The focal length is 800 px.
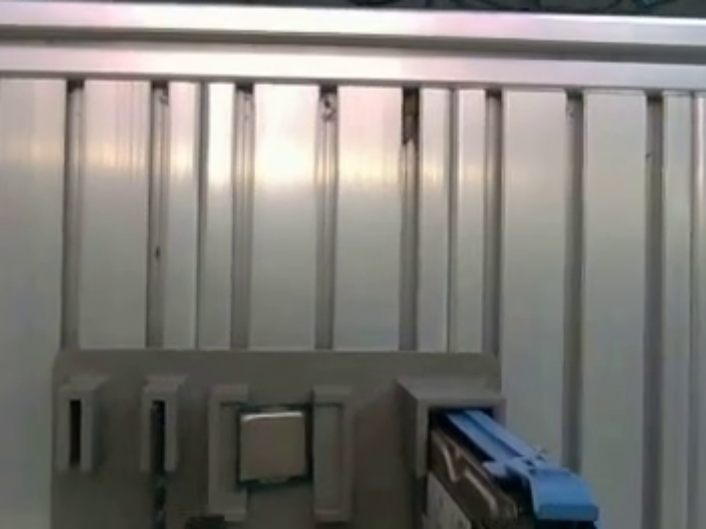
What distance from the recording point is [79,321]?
36.6 centimetres

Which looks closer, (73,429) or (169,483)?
(73,429)

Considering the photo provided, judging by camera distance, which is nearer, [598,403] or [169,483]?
[169,483]

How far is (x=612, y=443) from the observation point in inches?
15.49

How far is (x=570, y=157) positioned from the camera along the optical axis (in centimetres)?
39.6

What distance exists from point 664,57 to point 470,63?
0.099 meters

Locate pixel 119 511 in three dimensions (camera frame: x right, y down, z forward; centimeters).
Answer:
(-10.7, 11.3, 36.1)

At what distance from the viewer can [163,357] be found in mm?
364

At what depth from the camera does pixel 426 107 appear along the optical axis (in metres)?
0.383

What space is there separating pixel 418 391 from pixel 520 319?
2.75 inches

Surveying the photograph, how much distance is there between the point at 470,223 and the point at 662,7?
3.481 ft

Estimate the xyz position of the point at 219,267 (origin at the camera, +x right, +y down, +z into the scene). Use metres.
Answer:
(-0.063, 0.001, 0.373)

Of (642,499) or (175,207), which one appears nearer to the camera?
(175,207)

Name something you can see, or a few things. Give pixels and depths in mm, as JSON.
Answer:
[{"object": "small square processor chip", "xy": [271, 445], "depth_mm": 359}]

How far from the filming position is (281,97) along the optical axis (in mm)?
376

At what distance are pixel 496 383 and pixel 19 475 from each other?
22.8 centimetres

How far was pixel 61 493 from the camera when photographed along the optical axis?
0.359m

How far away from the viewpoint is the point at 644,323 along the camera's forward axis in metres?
0.398
